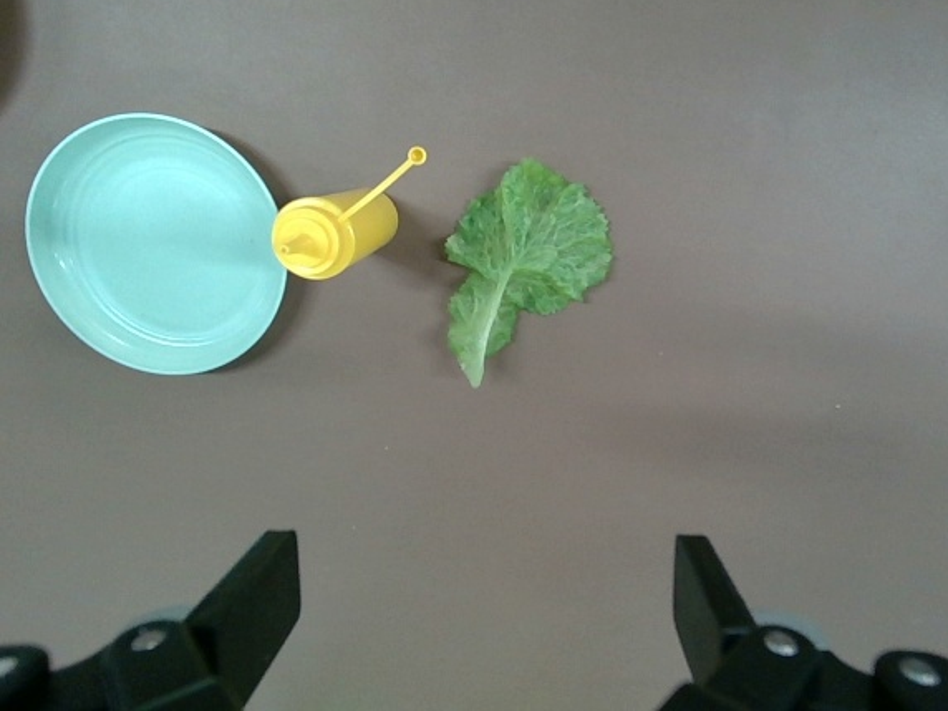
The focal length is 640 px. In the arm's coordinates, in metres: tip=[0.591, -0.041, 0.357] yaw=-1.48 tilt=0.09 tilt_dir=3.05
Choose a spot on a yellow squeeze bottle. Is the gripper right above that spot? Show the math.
Yellow squeeze bottle: pixel (322, 234)
Going straight down, the gripper lands at: (522, 304)
Gap right in the picture ≈ -0.106 m
Gap up in the picture ≈ 0.067 m
Picture right, in the arm's axes = (cos(yaw), sin(yaw)) = (cos(-1.48), sin(-1.48)) = (0.091, -0.996)
Picture up, in the arm's axes = (-sin(yaw), cos(yaw)) = (0.996, 0.091)
Move = gap right × picture right + gap up × picture up = -0.106 × (0.091, -0.996) + 0.067 × (0.996, 0.091) = (0.057, 0.112) m
Goal = tip + move = (0.591, -0.041) + (0.057, 0.112) = (0.648, 0.071) m
Distance to move = √(0.057² + 0.112²) = 0.126 m
Lined up (within 0.02 m)? 0.126 ≥ 0.02, so no
